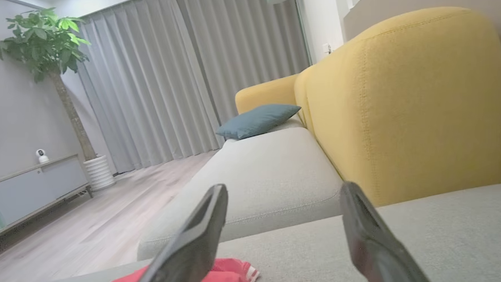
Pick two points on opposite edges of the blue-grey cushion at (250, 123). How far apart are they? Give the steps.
Actual size ≈ 51.5 cm
Endpoints: (222, 136), (295, 105)
Size in the image = √((295 − 222)² + (136 − 105)²) = 79 px
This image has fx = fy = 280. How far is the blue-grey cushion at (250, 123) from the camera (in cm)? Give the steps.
Distance = focal length × actual size / size in the image = 280 × 51.5 / 79 = 182.5 cm
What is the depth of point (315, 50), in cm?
300.3
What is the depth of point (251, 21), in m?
3.52
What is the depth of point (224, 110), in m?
3.80
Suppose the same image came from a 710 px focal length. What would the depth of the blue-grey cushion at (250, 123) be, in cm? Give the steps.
Distance = focal length × actual size / size in the image = 710 × 51.5 / 79 = 462.8 cm
